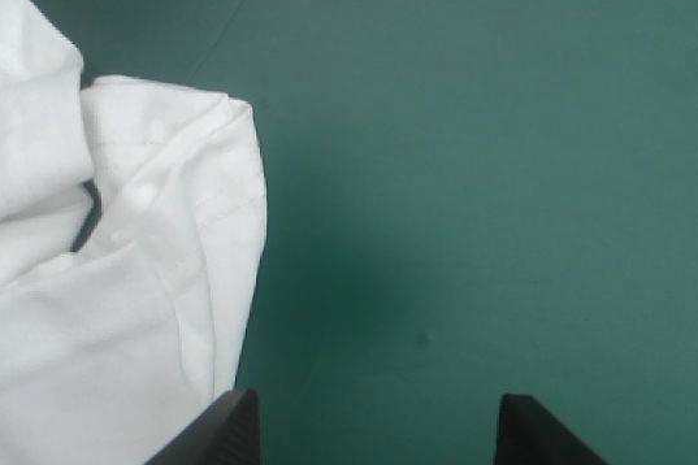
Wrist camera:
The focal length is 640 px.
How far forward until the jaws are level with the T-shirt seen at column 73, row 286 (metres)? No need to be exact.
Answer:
About 0.06 m.
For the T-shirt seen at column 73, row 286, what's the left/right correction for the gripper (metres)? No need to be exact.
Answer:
That's 0.08 m to the left.
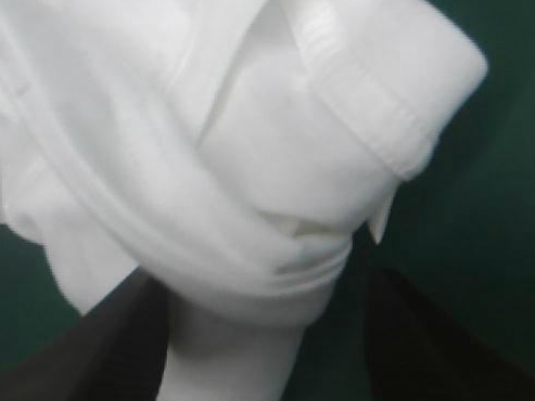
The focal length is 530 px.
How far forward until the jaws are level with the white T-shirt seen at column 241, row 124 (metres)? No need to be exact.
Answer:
About 0.01 m.
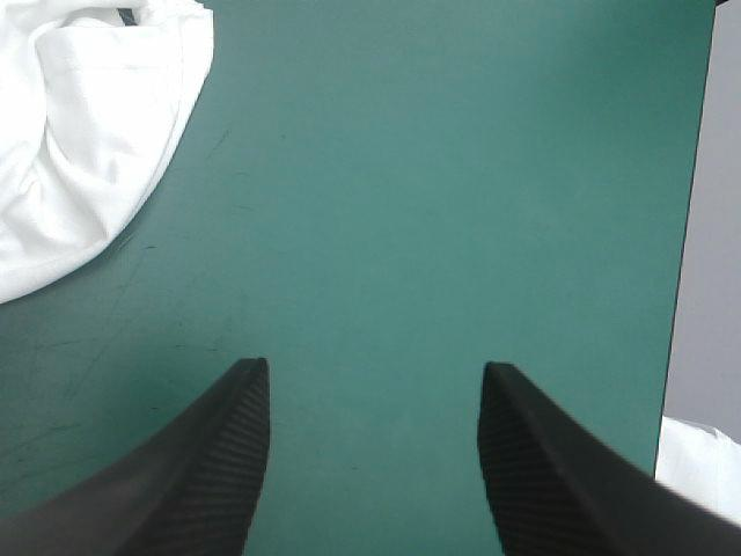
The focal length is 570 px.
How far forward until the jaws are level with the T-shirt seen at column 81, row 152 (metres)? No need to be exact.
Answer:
About 0.22 m.
